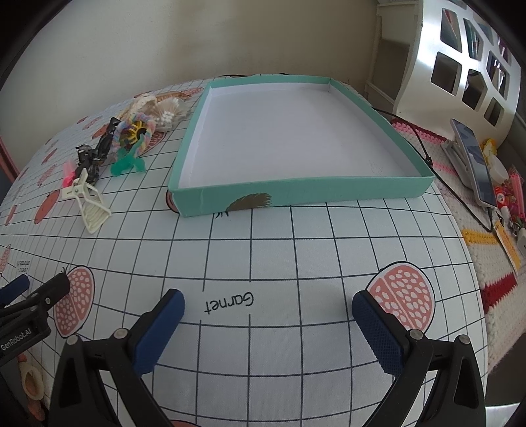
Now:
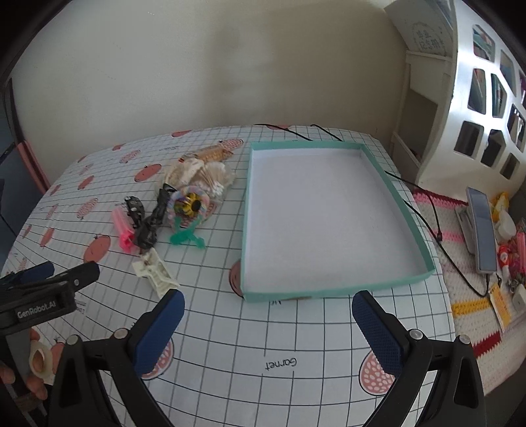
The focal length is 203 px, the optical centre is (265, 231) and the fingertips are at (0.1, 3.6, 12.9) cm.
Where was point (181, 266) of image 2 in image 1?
[117, 194]
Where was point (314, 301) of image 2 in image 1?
[277, 211]
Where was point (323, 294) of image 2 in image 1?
[288, 194]
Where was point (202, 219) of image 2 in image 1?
[145, 143]
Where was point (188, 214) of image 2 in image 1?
[133, 143]
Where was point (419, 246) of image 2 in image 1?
[408, 155]
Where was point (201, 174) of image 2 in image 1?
[152, 109]
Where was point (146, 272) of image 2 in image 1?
[73, 194]
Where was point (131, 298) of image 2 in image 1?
[65, 240]
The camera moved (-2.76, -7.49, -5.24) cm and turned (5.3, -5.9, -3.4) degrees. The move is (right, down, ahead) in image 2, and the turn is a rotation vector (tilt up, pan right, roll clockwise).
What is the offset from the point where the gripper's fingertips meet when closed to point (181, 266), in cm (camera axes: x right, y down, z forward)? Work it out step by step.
In image 1: (117, 194)
Lens distortion: too large to triangulate
Depth ~ 23.7 cm
Right of the camera ~ -10.7 cm
Down from the camera ~ 4.4 cm
From the fingertips = (right, down, depth) - fingertips = (-10.7, 4.4, 23.7) - (0.1, 3.6, 12.9) = (-10.8, 0.8, 10.8) cm
Is that point where the fingertips would close? no
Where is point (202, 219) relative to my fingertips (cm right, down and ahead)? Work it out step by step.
In image 1: (145, 143)
Lens distortion: too large to triangulate
Depth ~ 26.8 cm
Right of the camera ~ -8.7 cm
Down from the camera ~ -1.7 cm
From the fingertips = (right, down, depth) - fingertips = (-8.7, -1.7, 26.8) - (0.1, 3.6, 12.9) = (-8.8, -5.3, 13.9) cm
Is that point where the fingertips would close? no
